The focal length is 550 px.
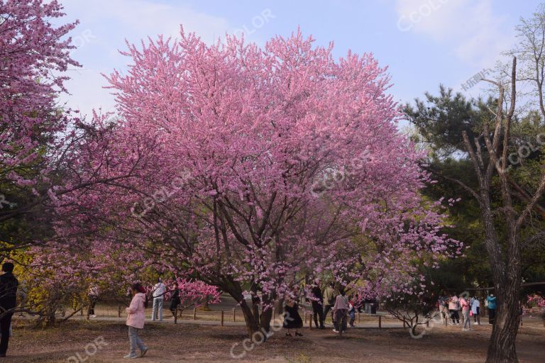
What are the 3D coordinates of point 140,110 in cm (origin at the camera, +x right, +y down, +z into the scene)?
(-359, -192, 1492)

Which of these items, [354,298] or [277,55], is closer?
[277,55]

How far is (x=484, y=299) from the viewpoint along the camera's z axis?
3341 centimetres

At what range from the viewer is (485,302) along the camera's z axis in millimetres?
36625

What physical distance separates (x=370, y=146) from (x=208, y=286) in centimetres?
1069

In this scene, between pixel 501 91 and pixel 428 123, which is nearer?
pixel 501 91

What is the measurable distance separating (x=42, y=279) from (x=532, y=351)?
15.0 metres

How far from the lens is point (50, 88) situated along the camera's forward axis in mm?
8875

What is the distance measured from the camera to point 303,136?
13422 mm

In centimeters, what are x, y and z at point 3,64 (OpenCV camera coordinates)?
(-392, -170, 797)

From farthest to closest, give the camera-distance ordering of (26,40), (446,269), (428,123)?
(428,123) → (446,269) → (26,40)

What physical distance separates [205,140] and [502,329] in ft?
27.6

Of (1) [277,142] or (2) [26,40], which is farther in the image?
(1) [277,142]

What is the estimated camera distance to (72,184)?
10.4 metres

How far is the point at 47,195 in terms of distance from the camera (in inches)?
374

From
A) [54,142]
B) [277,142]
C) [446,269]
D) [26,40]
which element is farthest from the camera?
[446,269]

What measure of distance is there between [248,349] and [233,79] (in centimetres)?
725

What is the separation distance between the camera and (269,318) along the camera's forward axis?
15.6 m

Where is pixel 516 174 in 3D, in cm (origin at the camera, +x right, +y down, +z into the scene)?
(818, -23, 1838)

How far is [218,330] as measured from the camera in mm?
19469

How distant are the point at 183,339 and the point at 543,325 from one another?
22.7m

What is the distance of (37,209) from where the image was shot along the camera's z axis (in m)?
9.03

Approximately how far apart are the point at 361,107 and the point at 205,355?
7.15 meters
